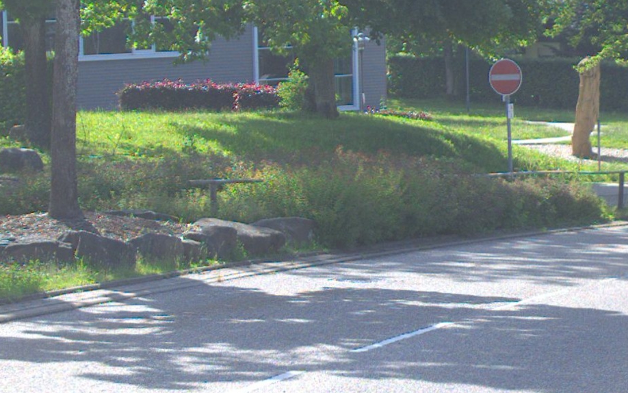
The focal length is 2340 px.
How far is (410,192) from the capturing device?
31876 mm

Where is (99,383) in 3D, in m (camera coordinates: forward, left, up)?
(15.37, 1.40, -1.22)

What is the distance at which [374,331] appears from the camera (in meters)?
19.5

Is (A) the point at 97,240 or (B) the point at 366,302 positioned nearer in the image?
(B) the point at 366,302

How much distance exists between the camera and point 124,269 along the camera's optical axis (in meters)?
24.8

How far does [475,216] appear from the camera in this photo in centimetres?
3379

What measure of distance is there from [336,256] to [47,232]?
456 cm

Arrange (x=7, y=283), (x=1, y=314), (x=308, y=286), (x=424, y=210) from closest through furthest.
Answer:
1. (x=1, y=314)
2. (x=7, y=283)
3. (x=308, y=286)
4. (x=424, y=210)

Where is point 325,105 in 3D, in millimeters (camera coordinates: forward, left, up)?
(61218, -319, 2350)

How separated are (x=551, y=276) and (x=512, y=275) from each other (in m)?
0.48

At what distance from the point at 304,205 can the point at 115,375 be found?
14.5 m

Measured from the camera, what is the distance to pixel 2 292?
20939mm

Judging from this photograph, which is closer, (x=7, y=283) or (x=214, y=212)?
(x=7, y=283)

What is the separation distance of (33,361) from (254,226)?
36.0ft

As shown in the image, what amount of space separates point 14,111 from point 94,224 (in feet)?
88.4

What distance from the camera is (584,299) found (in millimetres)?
23508

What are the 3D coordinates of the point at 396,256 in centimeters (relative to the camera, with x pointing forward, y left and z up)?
(2972, -105, -75)

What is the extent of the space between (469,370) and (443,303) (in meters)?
6.31

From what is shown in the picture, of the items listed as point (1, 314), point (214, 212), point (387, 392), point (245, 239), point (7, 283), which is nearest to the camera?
point (387, 392)

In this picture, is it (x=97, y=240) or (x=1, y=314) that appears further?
(x=97, y=240)

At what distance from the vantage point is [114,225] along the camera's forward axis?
26230mm

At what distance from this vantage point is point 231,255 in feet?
87.4

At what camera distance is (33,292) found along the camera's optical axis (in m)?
21.4
